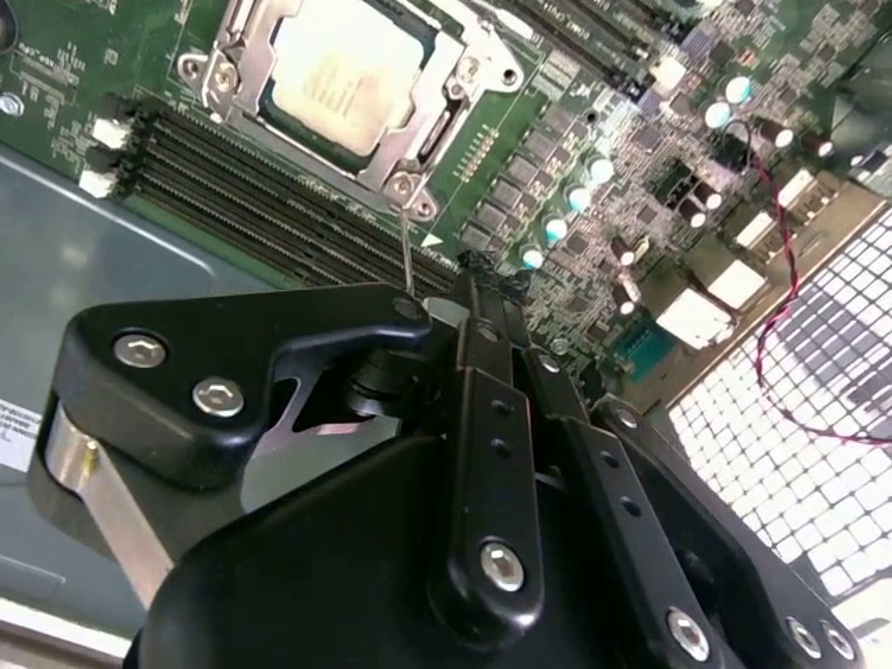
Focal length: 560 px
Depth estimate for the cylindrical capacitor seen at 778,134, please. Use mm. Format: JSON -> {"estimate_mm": 184}
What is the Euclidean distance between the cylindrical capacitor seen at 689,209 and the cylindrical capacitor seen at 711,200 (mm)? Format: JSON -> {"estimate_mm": 8}
